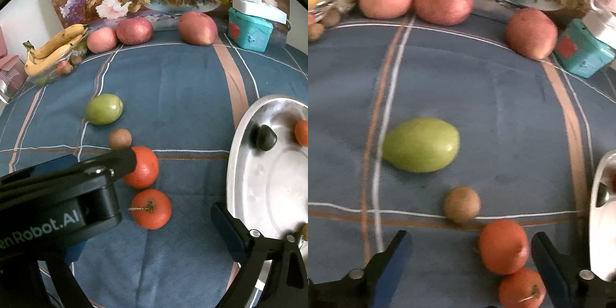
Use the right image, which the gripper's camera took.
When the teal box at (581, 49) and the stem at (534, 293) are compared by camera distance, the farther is the teal box.
